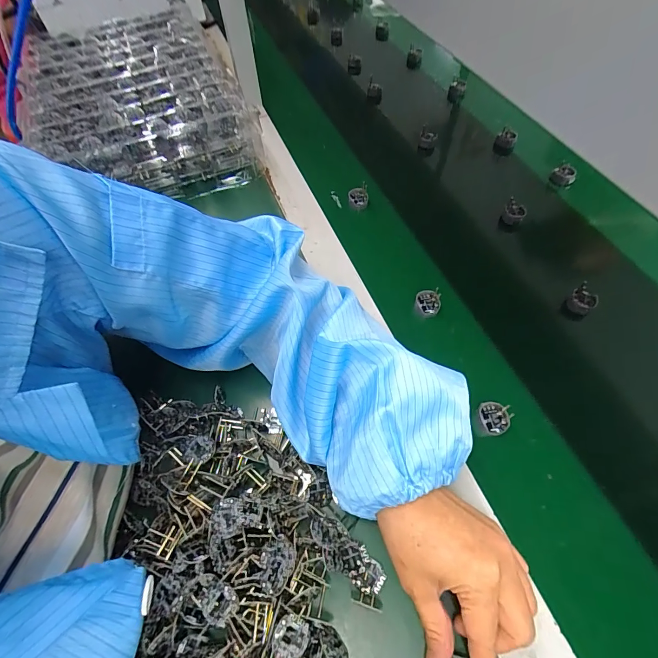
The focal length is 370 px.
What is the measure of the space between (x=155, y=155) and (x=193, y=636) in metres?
0.503

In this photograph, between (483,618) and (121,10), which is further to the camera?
(121,10)

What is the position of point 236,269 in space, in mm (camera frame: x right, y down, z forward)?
(-77, -49, 303)

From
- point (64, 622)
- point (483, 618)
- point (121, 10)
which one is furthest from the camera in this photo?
point (121, 10)

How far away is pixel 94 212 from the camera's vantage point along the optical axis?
0.712 ft

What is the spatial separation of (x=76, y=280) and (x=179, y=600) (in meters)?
0.225

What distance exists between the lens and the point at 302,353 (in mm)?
316

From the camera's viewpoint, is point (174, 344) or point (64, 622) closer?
point (64, 622)

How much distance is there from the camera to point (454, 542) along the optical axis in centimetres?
23.0

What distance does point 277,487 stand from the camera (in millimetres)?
298

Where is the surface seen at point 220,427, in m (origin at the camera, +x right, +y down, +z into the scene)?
(-0.099, 0.090, 0.335)

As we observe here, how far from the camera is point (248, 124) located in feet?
1.593

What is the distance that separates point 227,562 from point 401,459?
14.9 cm

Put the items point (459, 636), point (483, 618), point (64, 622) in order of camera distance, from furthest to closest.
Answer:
point (459, 636), point (483, 618), point (64, 622)

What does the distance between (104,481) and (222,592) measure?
11.4 centimetres

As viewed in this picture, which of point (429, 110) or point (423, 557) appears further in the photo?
point (429, 110)

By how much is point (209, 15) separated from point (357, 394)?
37.80 inches

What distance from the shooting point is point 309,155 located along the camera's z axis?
76.5cm

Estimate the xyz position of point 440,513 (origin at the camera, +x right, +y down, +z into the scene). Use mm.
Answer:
(74, 123, 244)

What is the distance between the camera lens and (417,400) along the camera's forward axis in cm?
25.2

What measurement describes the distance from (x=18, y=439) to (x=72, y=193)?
13.7cm

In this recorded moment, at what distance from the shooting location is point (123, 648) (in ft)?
0.707

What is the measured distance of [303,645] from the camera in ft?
0.781
